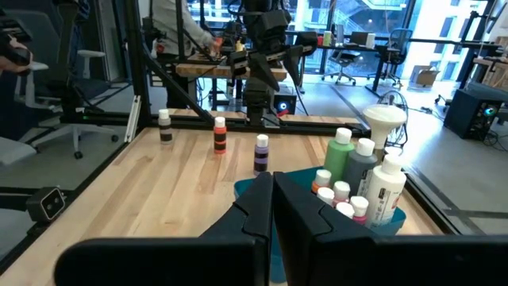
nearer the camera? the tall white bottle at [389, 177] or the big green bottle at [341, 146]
The tall white bottle is the nearer one.
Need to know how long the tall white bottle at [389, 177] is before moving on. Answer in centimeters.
11.4 cm, roughly.
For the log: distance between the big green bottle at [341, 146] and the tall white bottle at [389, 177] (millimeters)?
It comes to 108 mm.
